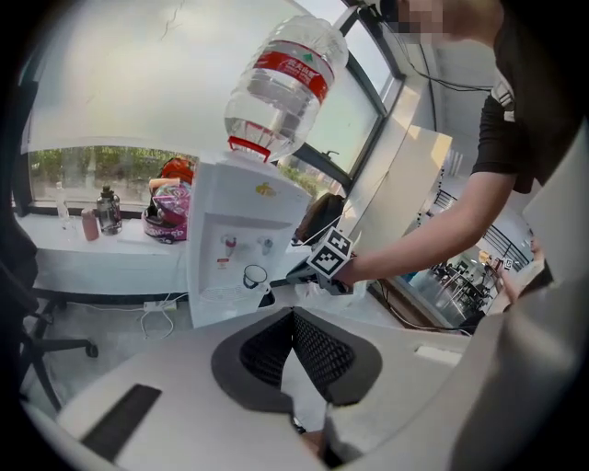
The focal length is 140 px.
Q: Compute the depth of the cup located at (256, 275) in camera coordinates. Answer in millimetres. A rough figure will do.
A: 487 millimeters.
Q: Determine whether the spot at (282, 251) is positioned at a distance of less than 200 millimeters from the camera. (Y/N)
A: N.
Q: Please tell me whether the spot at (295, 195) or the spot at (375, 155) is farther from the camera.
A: The spot at (375, 155).
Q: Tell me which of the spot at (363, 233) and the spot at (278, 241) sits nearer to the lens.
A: The spot at (278, 241).
